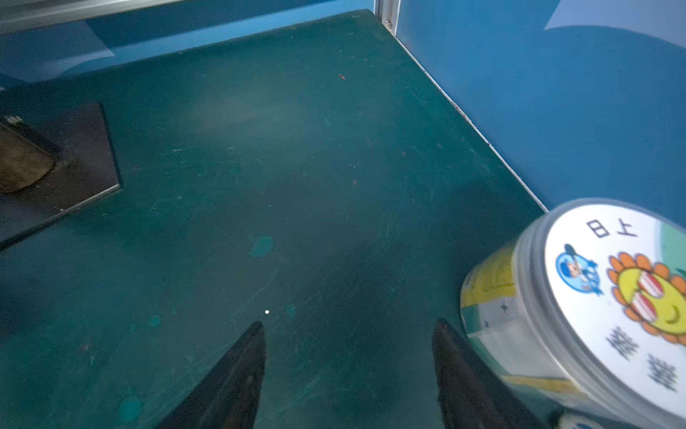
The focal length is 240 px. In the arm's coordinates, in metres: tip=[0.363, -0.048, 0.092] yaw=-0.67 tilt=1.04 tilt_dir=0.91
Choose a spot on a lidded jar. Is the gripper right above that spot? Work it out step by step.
Lidded jar: pixel (579, 315)
Where the gripper would land: (351, 358)
Gap right in the picture ≈ 0.089 m
Gap up in the picture ≈ 0.010 m
Picture right, in the arm's axes = (cos(yaw), sin(yaw)) = (cos(-0.67), sin(-0.67)) = (0.784, -0.621)
Picture up, in the arm's axes = (-sin(yaw), cos(yaw)) = (0.621, 0.784)
Move = gap right × picture right + gap up × picture up = 0.089 × (0.784, -0.621) + 0.010 × (0.621, 0.784) = (0.076, -0.047) m
Goal = tip + move = (0.363, -0.048) + (0.076, -0.047) = (0.439, -0.095) m
Length of the move = √(0.076² + (-0.047)²) = 0.089 m
Lined up (within 0.02 m)? 0.089 ≥ 0.02, so no
